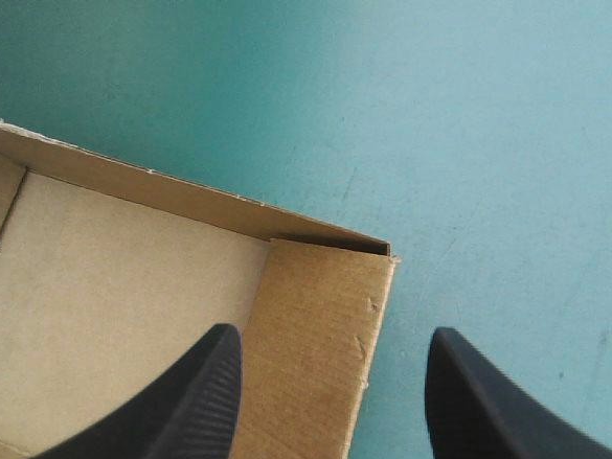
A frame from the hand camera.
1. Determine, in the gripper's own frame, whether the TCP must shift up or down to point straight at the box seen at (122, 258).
Down.
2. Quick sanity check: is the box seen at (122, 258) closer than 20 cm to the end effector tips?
No.
